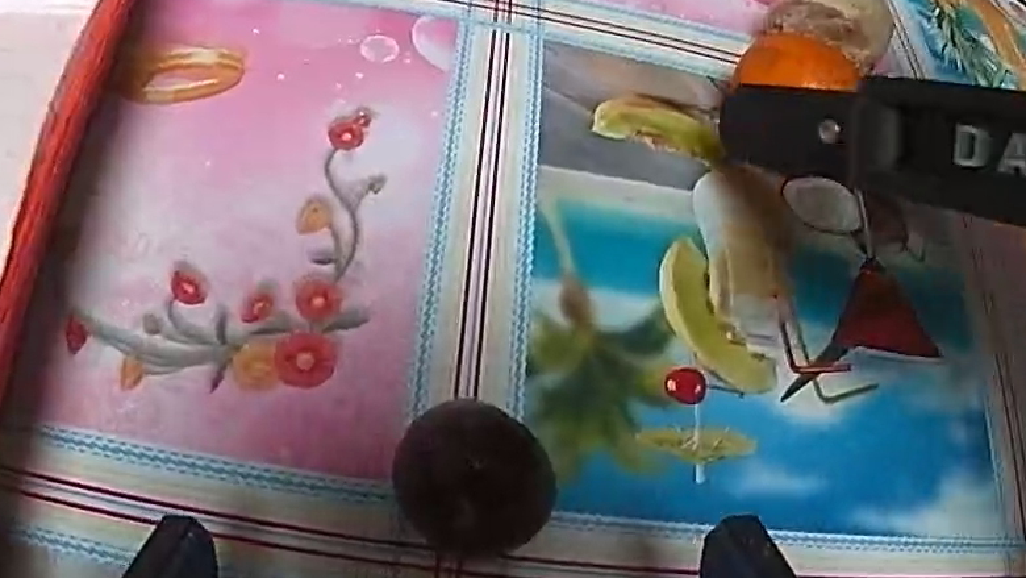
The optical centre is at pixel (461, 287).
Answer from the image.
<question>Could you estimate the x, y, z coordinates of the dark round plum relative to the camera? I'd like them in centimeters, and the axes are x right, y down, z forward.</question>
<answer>(0.3, 2.5, 12.4)</answer>
